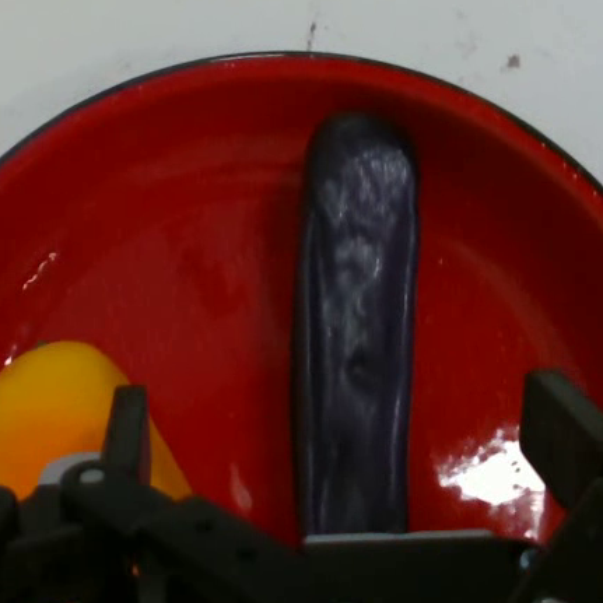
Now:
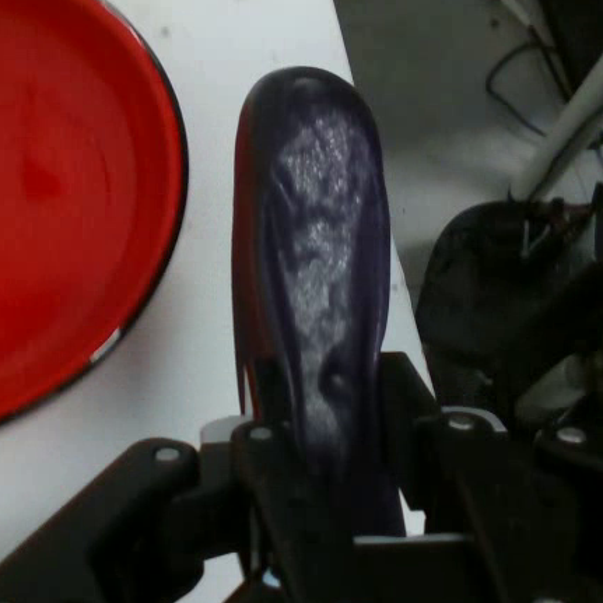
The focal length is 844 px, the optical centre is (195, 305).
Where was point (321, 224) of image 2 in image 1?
moved
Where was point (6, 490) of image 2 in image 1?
out of view
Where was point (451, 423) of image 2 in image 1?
on the gripper
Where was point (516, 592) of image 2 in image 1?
on the gripper
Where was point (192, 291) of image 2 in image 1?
out of view
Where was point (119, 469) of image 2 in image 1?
on the gripper
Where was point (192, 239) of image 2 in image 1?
out of view
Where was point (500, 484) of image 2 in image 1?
on the gripper
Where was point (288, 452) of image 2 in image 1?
on the gripper
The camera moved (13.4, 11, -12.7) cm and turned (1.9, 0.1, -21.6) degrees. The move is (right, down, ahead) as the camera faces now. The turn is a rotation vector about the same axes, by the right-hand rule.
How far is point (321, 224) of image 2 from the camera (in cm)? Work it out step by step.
Match in image 1: it moved, so can't triangulate
Depth ≈ 19.2 cm
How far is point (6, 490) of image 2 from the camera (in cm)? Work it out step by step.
Match in image 1: out of view, so can't triangulate
Depth ≈ 35.3 cm
